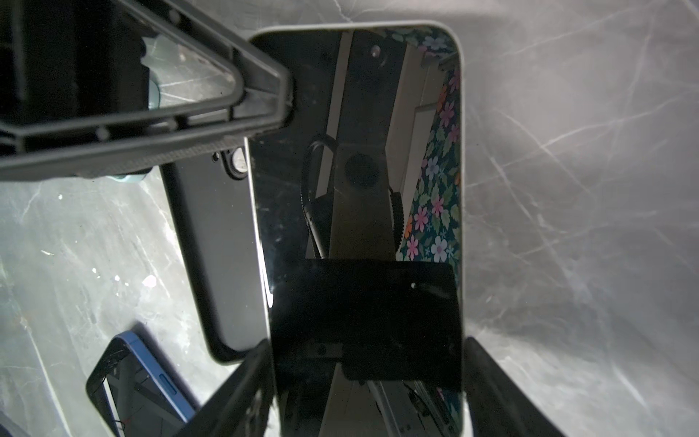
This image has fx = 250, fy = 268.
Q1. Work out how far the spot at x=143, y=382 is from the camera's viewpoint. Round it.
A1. 0.18 m

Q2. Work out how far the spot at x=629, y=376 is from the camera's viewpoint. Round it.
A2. 0.11 m

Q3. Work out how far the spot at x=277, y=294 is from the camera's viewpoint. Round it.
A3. 0.08 m

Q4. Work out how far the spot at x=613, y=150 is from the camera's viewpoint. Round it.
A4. 0.11 m

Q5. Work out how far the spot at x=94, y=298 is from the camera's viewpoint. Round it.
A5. 0.21 m

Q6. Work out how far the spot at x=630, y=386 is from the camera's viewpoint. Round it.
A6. 0.11 m

